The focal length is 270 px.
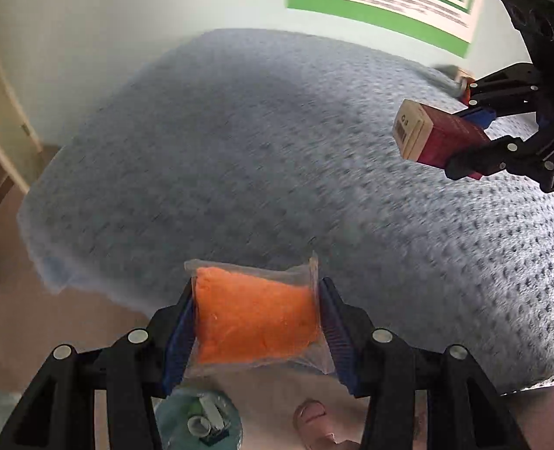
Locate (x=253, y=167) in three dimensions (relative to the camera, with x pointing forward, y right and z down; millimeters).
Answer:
(308, -27, -67)

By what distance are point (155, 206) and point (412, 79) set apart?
1.915ft

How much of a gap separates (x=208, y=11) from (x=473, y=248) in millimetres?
774

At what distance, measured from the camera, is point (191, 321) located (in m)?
0.099

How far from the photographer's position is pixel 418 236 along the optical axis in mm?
260

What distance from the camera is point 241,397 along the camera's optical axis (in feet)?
2.593

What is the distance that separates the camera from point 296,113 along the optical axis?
375mm

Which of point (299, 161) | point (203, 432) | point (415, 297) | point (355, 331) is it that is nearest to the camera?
point (355, 331)

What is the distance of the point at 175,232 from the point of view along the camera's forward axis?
0.855 ft

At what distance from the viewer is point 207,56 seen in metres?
0.504

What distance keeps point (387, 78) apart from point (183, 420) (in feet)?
3.476

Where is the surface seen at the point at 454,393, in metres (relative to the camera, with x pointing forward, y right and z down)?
(0.052, 0.051, 0.047)

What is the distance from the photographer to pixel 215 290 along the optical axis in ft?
0.365

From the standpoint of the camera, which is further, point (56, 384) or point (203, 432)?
point (203, 432)

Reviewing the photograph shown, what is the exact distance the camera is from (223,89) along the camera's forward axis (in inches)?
16.35

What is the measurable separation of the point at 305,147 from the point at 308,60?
302 millimetres

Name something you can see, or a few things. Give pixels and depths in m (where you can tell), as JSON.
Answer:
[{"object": "blue bedspread", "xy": [282, 147], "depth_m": 0.330}, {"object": "bin", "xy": [199, 434], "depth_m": 0.623}, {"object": "carton", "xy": [434, 136]}]
